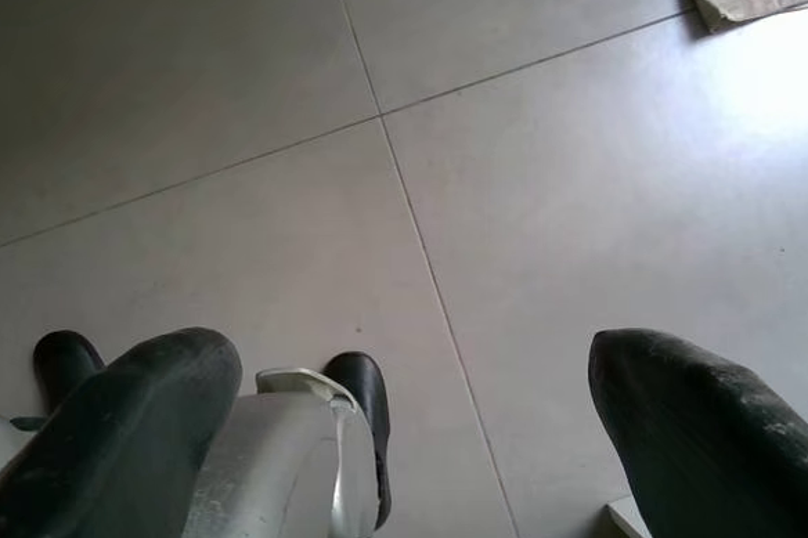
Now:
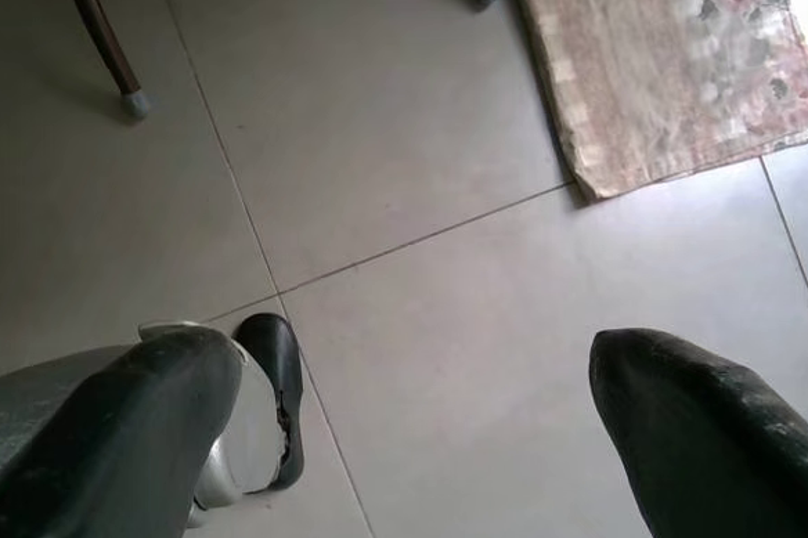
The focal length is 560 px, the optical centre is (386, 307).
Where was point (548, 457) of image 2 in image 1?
[653, 298]
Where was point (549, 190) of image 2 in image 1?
[667, 17]
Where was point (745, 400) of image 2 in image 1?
on the gripper
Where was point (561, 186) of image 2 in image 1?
[679, 13]
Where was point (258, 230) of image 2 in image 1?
[364, 50]
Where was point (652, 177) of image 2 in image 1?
[782, 4]
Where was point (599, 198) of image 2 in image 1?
[723, 23]
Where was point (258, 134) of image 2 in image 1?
out of view
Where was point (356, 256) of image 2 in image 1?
[462, 80]
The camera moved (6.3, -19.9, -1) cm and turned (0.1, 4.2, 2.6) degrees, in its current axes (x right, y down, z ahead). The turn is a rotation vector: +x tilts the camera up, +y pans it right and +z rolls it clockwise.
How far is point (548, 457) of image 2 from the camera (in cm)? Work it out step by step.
Match in image 1: (653, 298)
Lens distortion: small
With the camera's turn undone = (653, 298) rotated by (-0.1, -4.2, -2.6) degrees = (604, 288)
Shift in y = 288 - 457 = -169 px
Pixels from centre = 288 - 307 = -19 px
Depth = (focal length * move down - pixels from centre * move ahead) / shift = (560 * (-19.9) - (-19) * (-1)) / (-169) = (-11144 - 19) / (-169) = -11163 / (-169) = 66.1 cm
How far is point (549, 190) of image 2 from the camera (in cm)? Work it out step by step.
Match in image 1: (667, 17)
Lens distortion: small
With the camera's turn undone = (667, 17) rotated by (-0.1, -4.2, -2.6) degrees = (604, 16)
Shift in y = 16 - 190 = -174 px
Pixels from centre = 16 - 307 = -291 px
Depth = (focal length * move down - pixels from centre * move ahead) / shift = (560 * (-19.9) - (-291) * (-1)) / (-174) = (-11144 - 291) / (-174) = -11435 / (-174) = 65.7 cm
